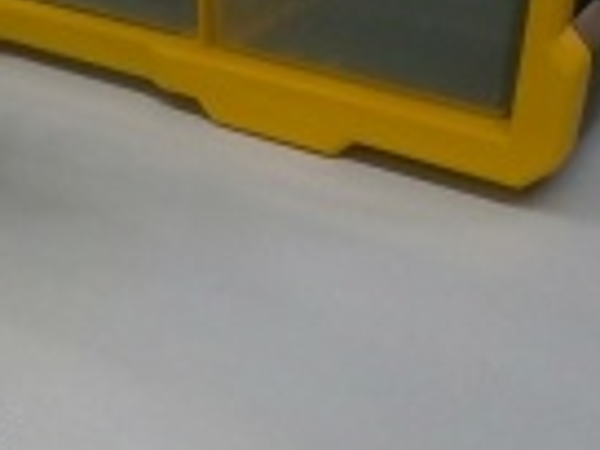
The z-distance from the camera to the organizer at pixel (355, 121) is 32.3 centimetres.
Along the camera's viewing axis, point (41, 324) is 25.5 centimetres out.
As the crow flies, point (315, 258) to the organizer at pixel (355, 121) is 6.1 centimetres.
